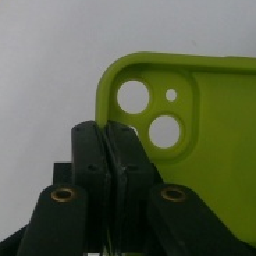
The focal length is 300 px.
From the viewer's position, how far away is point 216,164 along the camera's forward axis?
0.106 meters

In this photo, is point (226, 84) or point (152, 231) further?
point (226, 84)

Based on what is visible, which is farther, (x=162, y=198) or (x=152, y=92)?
(x=152, y=92)

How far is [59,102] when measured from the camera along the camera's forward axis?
268mm

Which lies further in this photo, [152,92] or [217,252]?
[152,92]

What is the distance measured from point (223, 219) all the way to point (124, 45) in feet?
0.637

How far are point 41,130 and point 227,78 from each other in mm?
195

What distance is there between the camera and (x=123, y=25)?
275 mm

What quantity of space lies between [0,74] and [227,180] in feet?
0.837

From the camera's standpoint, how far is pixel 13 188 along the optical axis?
0.255m

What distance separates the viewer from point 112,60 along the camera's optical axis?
10.55 inches

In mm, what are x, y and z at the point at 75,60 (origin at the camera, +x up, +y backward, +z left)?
(63, -276, 49)

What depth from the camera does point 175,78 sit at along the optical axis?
102 mm

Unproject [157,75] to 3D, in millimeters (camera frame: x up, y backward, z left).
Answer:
(17, -101, -9)

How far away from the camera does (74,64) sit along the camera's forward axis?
276 millimetres

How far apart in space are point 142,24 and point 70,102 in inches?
3.66

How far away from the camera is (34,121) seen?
0.269 meters

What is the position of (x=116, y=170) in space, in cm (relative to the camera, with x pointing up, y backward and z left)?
(-1.1, -8.1, 0.4)

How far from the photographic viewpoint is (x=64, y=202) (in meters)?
0.067

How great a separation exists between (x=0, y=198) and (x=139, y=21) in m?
0.201

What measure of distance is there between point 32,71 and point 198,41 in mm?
150

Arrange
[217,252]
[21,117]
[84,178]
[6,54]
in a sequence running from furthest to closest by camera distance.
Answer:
[6,54] → [21,117] → [84,178] → [217,252]

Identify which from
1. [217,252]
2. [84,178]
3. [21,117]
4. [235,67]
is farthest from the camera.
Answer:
[21,117]
